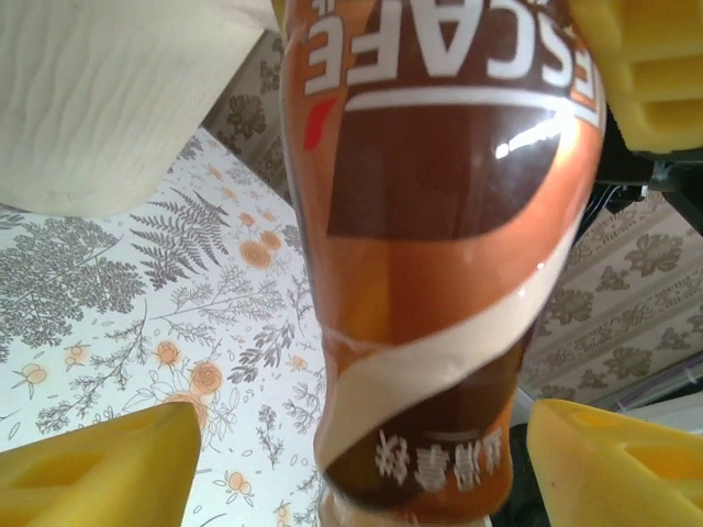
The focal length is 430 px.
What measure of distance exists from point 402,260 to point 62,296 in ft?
1.162

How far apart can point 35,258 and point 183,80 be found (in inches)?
7.27

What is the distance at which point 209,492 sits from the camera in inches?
12.36

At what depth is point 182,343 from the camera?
1.231 ft

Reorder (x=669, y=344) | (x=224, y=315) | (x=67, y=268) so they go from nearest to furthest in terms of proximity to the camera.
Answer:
(x=67, y=268) < (x=224, y=315) < (x=669, y=344)

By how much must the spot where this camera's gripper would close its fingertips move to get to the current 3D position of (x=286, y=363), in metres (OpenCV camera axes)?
(-0.072, 0.067, 0.343)

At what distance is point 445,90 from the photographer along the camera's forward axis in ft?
0.215

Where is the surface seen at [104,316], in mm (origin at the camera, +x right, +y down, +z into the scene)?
(-203, 43, 344)

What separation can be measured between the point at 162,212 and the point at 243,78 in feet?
0.928

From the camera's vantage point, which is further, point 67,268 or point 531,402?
point 531,402

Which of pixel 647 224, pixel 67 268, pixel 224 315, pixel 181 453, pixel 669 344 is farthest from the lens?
pixel 669 344

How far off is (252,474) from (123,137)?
0.934ft

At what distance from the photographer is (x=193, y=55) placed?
0.968 feet

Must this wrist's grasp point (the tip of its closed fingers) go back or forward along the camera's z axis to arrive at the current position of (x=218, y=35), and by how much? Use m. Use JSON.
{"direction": "forward", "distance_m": 0.198}

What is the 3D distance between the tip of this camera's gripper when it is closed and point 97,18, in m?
0.284

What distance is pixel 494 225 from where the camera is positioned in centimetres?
7.0

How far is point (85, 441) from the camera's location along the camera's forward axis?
0.238ft

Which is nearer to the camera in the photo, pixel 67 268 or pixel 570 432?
pixel 570 432

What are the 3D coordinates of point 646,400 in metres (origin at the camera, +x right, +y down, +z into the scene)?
(0.430, 0.201, 0.625)

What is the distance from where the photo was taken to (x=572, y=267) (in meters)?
0.608

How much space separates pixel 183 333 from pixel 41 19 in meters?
0.246

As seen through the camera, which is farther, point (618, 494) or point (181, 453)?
point (181, 453)

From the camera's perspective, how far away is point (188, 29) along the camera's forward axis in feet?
0.900

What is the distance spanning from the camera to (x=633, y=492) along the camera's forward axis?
60 millimetres

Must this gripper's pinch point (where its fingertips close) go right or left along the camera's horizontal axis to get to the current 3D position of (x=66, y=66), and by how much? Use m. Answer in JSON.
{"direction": "left", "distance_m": 0.185}

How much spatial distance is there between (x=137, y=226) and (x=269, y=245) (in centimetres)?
15.7

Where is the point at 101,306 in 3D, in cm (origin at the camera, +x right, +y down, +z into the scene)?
(-20.8, 3.5, 34.8)
